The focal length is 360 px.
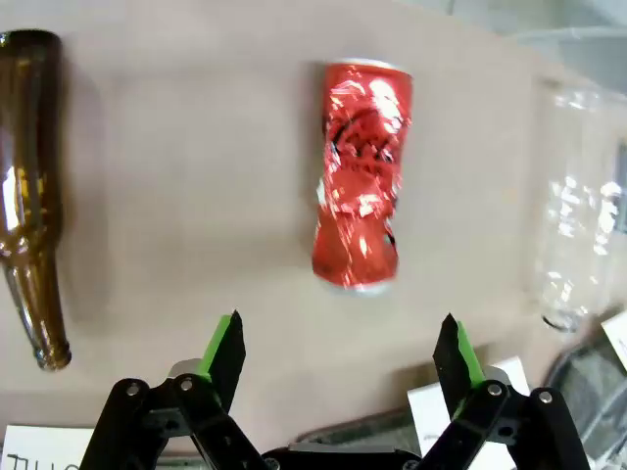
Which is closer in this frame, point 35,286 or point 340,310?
point 35,286

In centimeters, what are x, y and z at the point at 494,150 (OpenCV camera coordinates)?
(14.5, -7.2, 25.4)

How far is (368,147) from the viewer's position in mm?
179

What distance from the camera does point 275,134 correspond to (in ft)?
0.677

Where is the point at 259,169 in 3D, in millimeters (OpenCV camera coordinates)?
(-33, -42, 210)

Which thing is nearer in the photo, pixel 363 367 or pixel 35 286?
pixel 35 286

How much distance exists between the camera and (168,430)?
9.2cm

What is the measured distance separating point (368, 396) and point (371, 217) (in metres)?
0.178

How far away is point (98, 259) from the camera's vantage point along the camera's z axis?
196 millimetres

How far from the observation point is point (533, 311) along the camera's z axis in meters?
0.326

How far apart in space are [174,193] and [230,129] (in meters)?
0.050

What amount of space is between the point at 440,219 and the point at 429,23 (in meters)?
0.147

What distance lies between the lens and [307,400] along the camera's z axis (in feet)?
0.894

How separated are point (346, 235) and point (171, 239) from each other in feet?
0.347

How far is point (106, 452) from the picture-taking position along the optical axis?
0.067 meters

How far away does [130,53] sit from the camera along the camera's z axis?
0.167 m

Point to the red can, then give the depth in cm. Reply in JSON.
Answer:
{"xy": [361, 175], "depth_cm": 18.6}

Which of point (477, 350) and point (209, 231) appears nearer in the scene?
point (209, 231)
